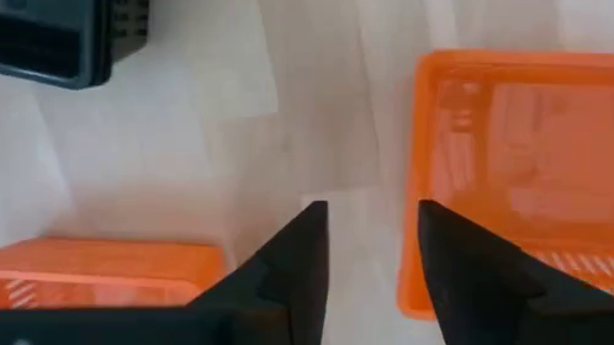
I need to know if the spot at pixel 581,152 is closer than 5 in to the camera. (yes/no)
No.

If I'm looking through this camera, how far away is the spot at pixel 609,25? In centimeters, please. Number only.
17.8

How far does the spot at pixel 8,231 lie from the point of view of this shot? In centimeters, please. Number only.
25.5

